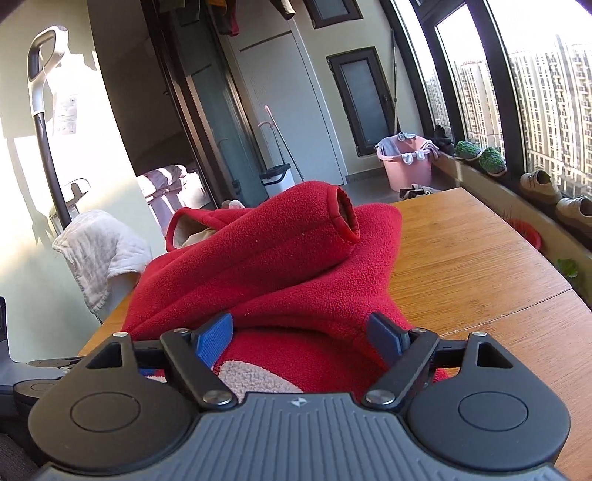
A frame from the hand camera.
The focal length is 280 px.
lens-to-pixel (69, 341) distance: 48.2 cm
depth difference (pixel (375, 121) farther than pixel (205, 381)): 206.6 cm
straight-line distance pixel (205, 381) to pixel (69, 341): 71.2 cm
spatial distance pixel (372, 42) to pixel (300, 166): 130.1 cm
distance pixel (375, 121) to pixel (536, 262): 229.8 cm
pixel (239, 430) depth estimate: 4.5 cm
